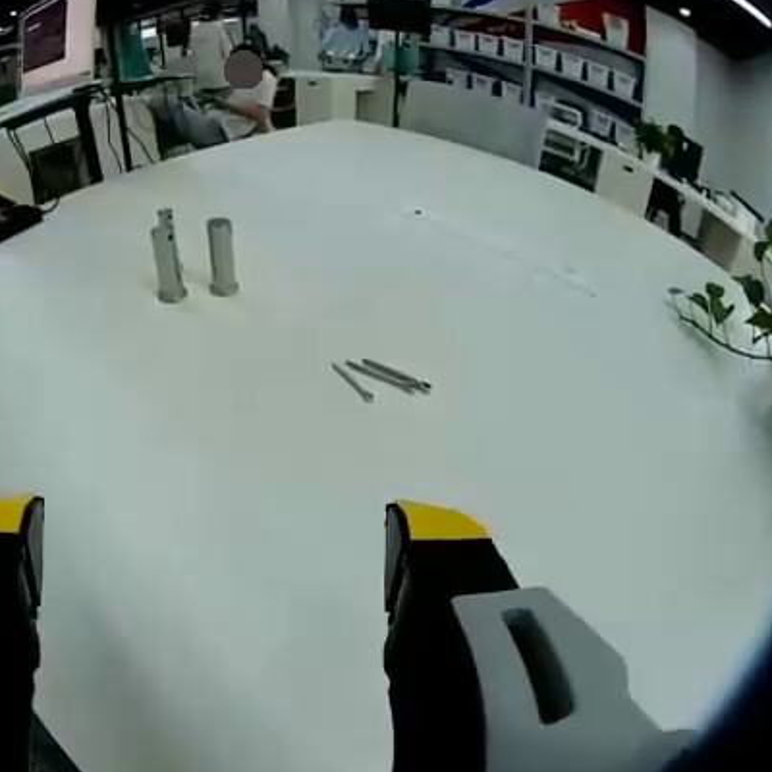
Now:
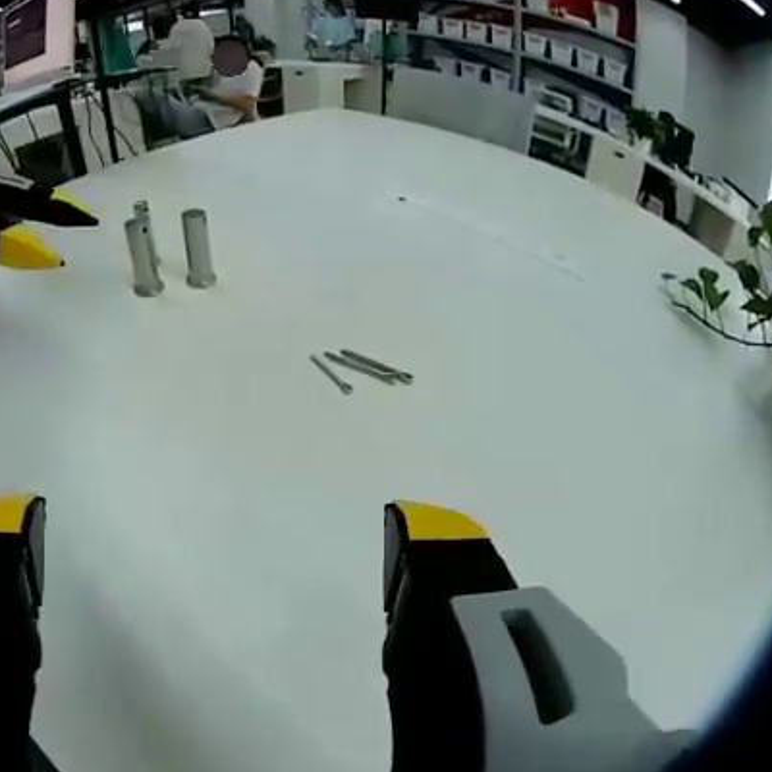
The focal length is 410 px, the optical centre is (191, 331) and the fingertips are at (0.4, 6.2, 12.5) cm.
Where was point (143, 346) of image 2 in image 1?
[167, 352]
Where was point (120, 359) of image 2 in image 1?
[144, 364]
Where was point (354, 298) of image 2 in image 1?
[372, 309]
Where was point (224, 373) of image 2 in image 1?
[247, 380]
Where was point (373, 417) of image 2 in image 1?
[390, 427]
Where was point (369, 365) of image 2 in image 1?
[390, 374]
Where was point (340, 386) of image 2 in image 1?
[362, 394]
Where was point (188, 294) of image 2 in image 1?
[210, 301]
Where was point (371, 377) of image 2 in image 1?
[391, 386]
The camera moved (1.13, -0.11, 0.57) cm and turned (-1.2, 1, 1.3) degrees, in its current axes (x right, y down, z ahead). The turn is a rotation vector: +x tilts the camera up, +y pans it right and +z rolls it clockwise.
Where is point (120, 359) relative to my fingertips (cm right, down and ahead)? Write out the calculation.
In image 1: (144, 364)
Lens distortion: small
With the camera's turn undone = (144, 364) rotated by (1.2, -1, -1.3) degrees = (137, 357)
Disparity in x = 137 - 120 = 17 px
Pixels from centre = 137 - 191 = -54 px
Depth = (focal length * move right - pixels from centre * move ahead) / disparity = (410 * 1.13 - (-54) * 0.57) / 17 = (463.3 - (-30.78)) / 17 = 494.08 / 17 = 29.1 cm
Right of the camera = (x - centre x) * depth / focal length = (120 - 191) * 29.1 / 410 = -5.0 cm
Down from the camera = (y - centre y) * depth / focal length = (359 - 331) * 29.1 / 410 = 2.0 cm
From the fingertips = (right, down, depth) - fingertips = (-5.0, 2.0, 29.1) - (0.4, 6.2, 12.5) = (-5.4, -4.2, 16.6) cm
Between the fingers? no
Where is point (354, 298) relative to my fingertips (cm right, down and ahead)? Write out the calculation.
In image 1: (372, 309)
Lens distortion: small
With the camera's turn undone = (372, 309) rotated by (1.2, -1, -1.3) degrees = (363, 297)
Disparity in x = 363 - 354 = 9 px, too small to triangulate
Estimated depth ≈ 31.3 cm
Right of the camera ≈ 13.1 cm
Down from the camera ≈ -2.7 cm
From the fingertips = (right, down, depth) - fingertips = (13.1, -2.7, 31.3) - (0.4, 6.2, 12.5) = (12.7, -8.9, 18.8) cm
Between the fingers? no
